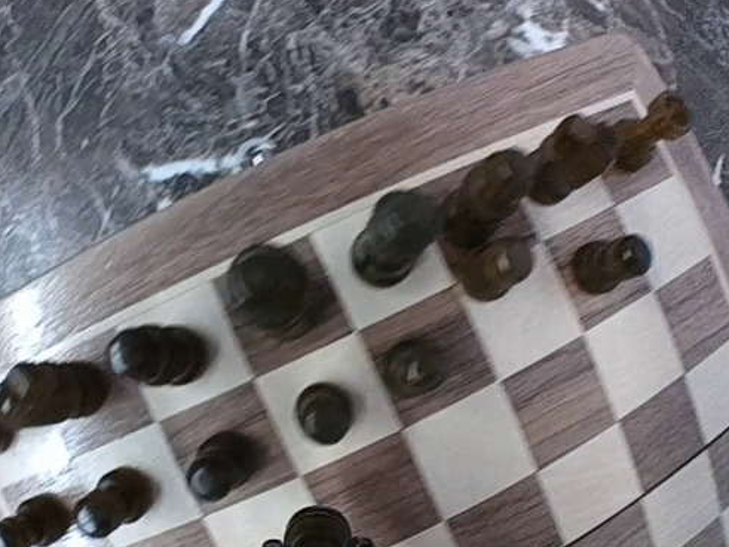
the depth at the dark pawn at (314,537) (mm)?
87
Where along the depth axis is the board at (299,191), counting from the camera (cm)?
14.2
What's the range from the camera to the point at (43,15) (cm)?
17.1
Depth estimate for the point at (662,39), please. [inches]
7.6
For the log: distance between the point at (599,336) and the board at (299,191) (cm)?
9.9
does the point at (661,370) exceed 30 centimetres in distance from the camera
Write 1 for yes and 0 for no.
0
